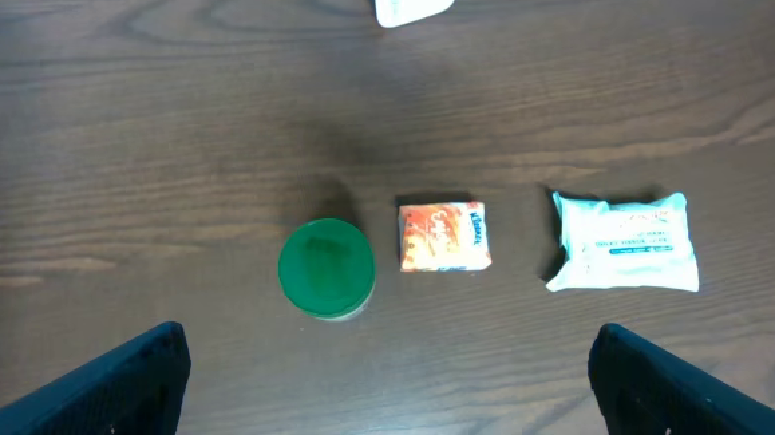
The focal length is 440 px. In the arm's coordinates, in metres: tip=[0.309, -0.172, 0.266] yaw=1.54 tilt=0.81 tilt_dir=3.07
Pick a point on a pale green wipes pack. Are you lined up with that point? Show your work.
Pale green wipes pack: at (625, 240)
Where the gripper would land if lowered straight down: (368, 351)
Offset right in the picture ≈ 0.212 m
Offset up in the picture ≈ 0.090 m
Picture right, in the arm's axes = (cos(yaw), sin(yaw)) = (cos(1.54), sin(1.54)) = (0.031, 1.000)
Picture up, in the arm's axes = (-sin(yaw), cos(yaw)) = (-1.000, 0.031)
Move = offset right × picture right + offset up × picture up = 0.212 × (0.031, 1.000) + 0.090 × (-1.000, 0.031) = (-0.083, 0.215) m
Goal = tip + move = (0.309, -0.172) + (-0.083, 0.215) = (0.226, 0.043) m
Length of the move = √((-0.083)² + 0.215²) = 0.230 m
Lined up (within 0.02 m)? 0.230 ≥ 0.02, so no
